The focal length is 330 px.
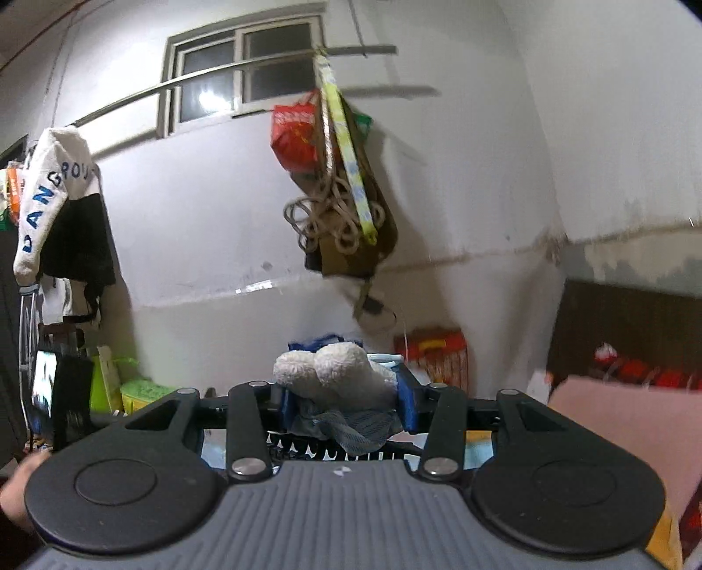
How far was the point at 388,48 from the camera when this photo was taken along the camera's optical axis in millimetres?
1026

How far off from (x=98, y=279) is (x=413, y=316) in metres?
1.22

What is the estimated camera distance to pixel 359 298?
3.756 feet

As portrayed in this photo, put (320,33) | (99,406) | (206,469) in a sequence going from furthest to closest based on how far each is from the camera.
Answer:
(320,33) > (99,406) > (206,469)

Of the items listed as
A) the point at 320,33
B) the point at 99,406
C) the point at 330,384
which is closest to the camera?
the point at 330,384

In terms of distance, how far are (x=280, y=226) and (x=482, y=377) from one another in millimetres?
966

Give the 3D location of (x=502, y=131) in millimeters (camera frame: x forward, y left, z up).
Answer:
(1110, -631, 663)

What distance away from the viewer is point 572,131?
3.050ft

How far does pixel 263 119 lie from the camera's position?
1103 millimetres

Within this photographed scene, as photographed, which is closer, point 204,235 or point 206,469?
point 206,469

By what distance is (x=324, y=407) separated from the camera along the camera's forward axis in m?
0.12

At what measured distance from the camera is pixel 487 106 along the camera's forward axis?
1.10m

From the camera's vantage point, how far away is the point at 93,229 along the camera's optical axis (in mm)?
1004

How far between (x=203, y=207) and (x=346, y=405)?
120.4 cm

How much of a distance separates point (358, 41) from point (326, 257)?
3.211 ft

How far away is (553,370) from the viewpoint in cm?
110.6

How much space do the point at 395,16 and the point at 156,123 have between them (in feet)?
3.78

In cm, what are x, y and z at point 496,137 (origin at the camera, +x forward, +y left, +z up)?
(111.3, -59.6, 63.1)

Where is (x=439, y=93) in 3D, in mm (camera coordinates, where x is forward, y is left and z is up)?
(1100, -367, 805)

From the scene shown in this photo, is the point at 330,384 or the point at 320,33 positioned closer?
the point at 330,384

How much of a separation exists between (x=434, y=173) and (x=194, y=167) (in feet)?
3.02

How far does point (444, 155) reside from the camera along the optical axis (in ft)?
3.69
